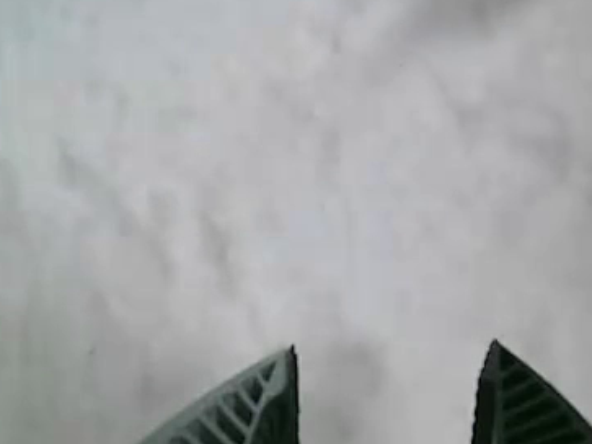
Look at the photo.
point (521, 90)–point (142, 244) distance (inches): 4.1
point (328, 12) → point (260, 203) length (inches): 2.2
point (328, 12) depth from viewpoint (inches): 7.8
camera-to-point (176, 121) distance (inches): 8.0
